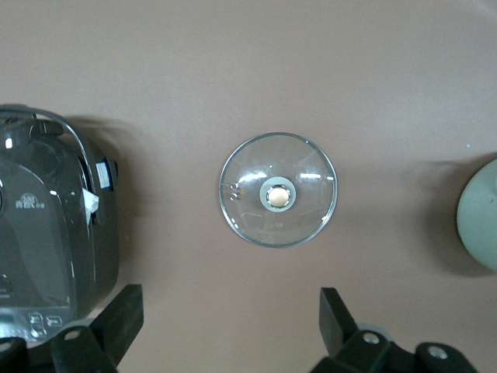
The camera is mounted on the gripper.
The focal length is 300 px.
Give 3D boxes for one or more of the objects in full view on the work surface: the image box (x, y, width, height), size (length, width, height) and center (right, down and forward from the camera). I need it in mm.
- clear glass lid: [219, 133, 119, 115], [237, 235, 68], [60, 15, 590] mm

